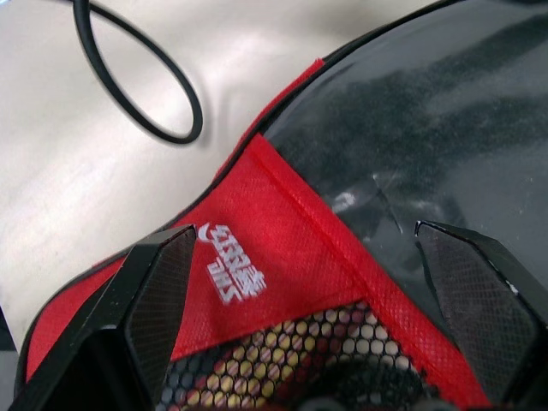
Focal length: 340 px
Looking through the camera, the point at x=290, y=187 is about 11.7cm away.
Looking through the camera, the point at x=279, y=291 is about 10.6cm away.
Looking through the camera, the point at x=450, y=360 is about 8.6cm away.
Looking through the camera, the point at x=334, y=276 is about 10.2cm away.
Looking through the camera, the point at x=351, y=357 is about 9.6cm away.
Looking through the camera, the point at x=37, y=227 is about 19.9cm away.
